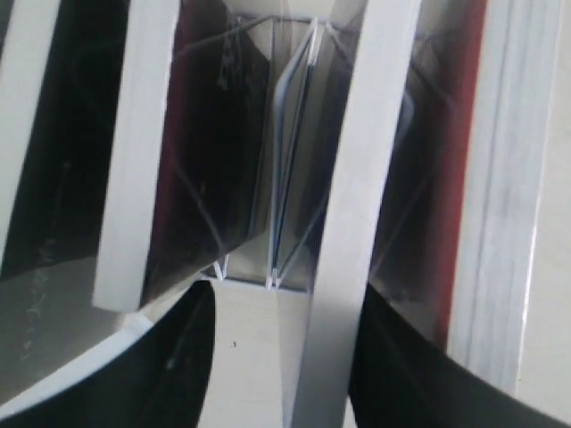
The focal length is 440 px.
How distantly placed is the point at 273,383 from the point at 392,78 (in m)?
0.268

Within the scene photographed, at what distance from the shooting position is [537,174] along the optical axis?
0.311ft

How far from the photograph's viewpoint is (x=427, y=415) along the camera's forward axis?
0.063m

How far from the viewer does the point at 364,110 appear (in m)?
0.097

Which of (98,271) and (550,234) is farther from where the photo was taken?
(550,234)

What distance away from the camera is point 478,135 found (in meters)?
0.096

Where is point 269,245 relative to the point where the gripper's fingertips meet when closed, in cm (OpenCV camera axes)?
(-0.9, 0.3, 18.8)

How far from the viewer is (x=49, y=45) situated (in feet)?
0.335

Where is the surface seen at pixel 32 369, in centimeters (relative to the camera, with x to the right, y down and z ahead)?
(-6.8, 4.7, 12.0)

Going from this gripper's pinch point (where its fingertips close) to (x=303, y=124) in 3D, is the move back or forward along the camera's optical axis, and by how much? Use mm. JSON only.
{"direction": "forward", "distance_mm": 187}

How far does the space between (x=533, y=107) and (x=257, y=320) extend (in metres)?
0.251

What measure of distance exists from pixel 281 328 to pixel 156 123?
0.238 m

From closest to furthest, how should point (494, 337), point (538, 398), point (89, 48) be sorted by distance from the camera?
1. point (494, 337)
2. point (89, 48)
3. point (538, 398)

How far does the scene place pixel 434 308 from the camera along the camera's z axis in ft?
0.332

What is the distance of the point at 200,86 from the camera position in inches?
4.95

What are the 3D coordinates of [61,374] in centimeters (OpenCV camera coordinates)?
(-15.8, 12.7, 31.4)

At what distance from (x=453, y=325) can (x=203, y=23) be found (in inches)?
3.91

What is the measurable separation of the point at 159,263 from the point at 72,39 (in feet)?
0.195

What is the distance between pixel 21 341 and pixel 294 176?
0.205 m

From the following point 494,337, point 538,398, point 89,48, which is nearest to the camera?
point 494,337

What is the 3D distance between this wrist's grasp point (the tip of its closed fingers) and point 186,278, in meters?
0.035

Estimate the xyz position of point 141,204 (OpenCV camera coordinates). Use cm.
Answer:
(-3.2, 0.2, 9.9)

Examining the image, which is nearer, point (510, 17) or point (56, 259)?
point (510, 17)

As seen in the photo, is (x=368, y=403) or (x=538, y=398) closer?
(x=368, y=403)

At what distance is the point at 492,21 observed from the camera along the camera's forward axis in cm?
9.6

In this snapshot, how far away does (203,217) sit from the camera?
14.9 centimetres

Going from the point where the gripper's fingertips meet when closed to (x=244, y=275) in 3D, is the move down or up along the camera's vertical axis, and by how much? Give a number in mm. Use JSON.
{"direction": "down", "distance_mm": 24}
